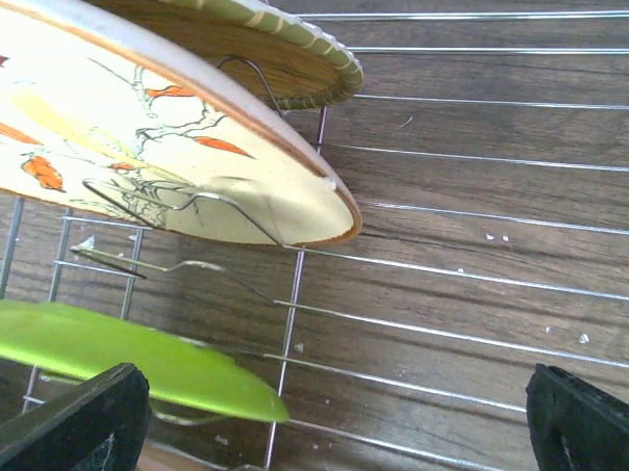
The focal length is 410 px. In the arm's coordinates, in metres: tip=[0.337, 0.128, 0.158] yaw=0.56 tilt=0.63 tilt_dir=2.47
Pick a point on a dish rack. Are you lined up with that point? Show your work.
Dish rack: at (496, 342)
Going straight down, the gripper lands at: (396, 339)
Gap right in the image ≈ 0.054 m
Gap up in the image ≈ -0.001 m
Image right, in the arm's axes = (cos(yaw), sin(yaw)) = (cos(0.56), sin(0.56)) = (0.847, 0.531)
Image up, in the arm's axes = (-sin(yaw), cos(yaw)) = (-0.531, 0.847)
Move = gap right × image right + gap up × image up = 0.054 × (0.847, 0.531) + (-0.001) × (-0.531, 0.847) = (0.046, 0.028) m
Goal = tip + move = (0.337, 0.128) + (0.046, 0.028) = (0.383, 0.156) m
Distance to move = √(0.046² + 0.028²) = 0.054 m
Lined up (within 0.02 m)? 0.054 ≥ 0.02, so no
